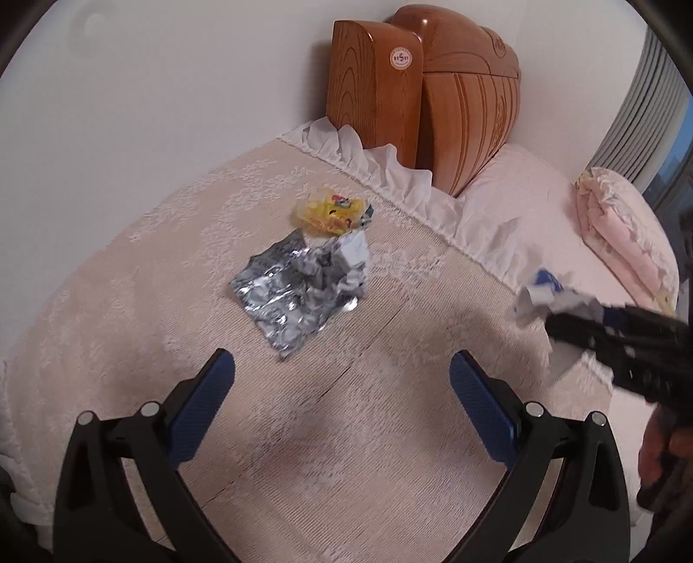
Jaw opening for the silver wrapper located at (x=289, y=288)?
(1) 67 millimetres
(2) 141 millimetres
(1) 67 millimetres
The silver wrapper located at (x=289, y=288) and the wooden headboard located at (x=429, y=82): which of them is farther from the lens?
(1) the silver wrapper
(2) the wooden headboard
(2) the wooden headboard
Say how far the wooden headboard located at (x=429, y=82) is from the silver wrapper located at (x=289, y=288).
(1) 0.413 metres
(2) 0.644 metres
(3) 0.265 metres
(1) 0.413 metres
